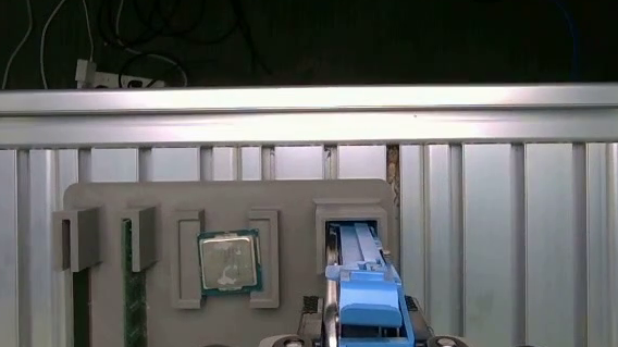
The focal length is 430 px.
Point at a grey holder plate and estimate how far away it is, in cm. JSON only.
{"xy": [287, 196], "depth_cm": 26.9}
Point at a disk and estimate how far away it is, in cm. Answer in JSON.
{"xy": [368, 314], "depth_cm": 12.0}
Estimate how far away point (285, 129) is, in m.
0.278
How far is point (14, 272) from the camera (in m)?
0.276
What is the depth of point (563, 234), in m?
0.276
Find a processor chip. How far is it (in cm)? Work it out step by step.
Location: (230, 261)
Edge pixels: (227, 232), (232, 293)
Apparent size = √((232 - 227)² + (293 - 232)²) = 61 px
Real size ≈ 3.7 cm
Depth = focal length × real size / apparent size = 430 × 3.7 / 61 = 26.1 cm
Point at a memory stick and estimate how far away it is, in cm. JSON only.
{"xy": [128, 317], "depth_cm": 24.6}
